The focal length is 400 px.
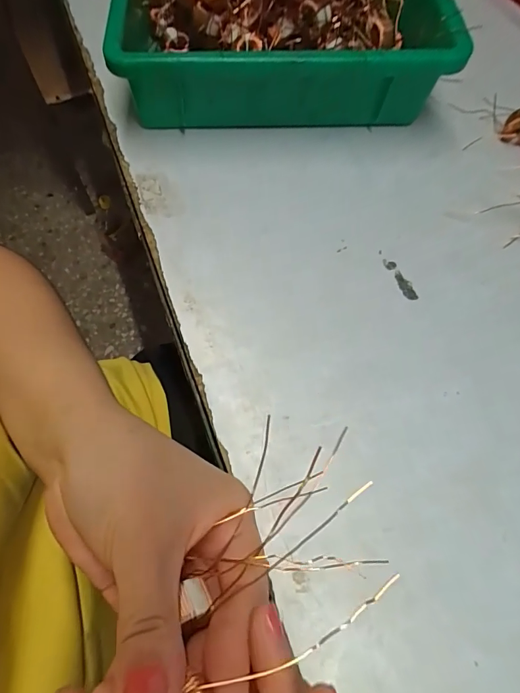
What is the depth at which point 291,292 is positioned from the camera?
26.1 cm

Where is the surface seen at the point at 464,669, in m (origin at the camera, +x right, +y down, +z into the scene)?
(0.091, 0.146, 0.192)

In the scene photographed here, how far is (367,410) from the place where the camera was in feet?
0.77

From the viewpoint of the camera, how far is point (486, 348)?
0.26 metres

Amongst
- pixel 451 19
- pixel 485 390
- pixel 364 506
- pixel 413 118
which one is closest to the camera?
pixel 364 506

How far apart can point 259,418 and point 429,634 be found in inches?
5.02

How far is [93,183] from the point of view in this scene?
1.18 metres

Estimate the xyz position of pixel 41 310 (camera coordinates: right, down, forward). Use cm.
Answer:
(-14.7, -2.4, 25.5)

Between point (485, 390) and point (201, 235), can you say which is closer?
point (485, 390)

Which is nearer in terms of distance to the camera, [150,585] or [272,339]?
[150,585]

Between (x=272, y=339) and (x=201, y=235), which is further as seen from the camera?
(x=201, y=235)

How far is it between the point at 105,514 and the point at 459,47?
339 mm

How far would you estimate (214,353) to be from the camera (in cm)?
24.2

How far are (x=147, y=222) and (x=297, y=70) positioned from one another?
141 mm

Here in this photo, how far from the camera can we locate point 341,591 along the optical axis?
19.8cm

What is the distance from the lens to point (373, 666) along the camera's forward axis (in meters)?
0.19

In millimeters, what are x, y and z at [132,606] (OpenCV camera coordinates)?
(-40, 81, 123)

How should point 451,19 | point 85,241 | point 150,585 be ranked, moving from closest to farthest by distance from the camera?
1. point 150,585
2. point 451,19
3. point 85,241

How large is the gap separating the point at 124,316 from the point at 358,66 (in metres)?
0.89

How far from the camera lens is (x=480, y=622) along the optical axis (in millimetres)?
199

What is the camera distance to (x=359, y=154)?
316 mm

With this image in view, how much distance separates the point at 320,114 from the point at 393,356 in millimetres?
193

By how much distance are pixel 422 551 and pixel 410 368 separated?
0.10 metres
